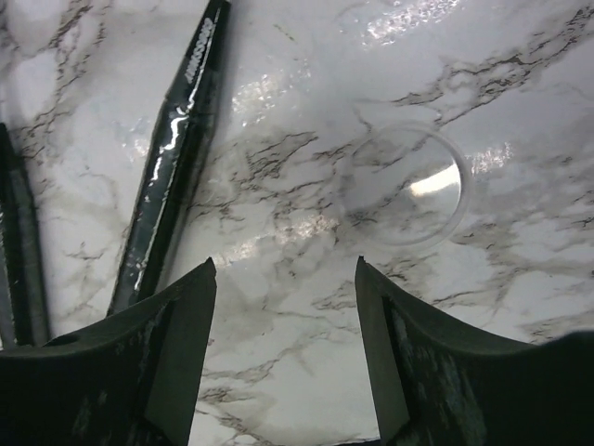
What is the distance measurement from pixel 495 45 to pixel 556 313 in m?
0.141

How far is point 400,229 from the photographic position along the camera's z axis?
0.192m

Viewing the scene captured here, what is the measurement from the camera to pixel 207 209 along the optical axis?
0.208 meters

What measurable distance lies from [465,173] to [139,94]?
0.560 feet

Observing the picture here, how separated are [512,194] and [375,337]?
0.373 ft

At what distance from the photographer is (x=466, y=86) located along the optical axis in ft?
0.531

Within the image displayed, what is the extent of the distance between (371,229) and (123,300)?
0.492 ft

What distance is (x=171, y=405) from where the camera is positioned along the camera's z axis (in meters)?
0.096

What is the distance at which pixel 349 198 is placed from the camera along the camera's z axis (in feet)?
0.625

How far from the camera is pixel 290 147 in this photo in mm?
186

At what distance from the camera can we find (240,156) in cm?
19.3

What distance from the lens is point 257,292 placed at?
223 mm

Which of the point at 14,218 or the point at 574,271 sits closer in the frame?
the point at 574,271

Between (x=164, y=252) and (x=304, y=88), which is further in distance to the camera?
(x=164, y=252)

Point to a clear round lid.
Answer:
[408, 186]

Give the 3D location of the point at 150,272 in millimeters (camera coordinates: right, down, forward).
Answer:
(-84, 27, 206)

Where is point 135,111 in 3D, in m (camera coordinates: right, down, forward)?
(-0.088, -0.061, 0.194)
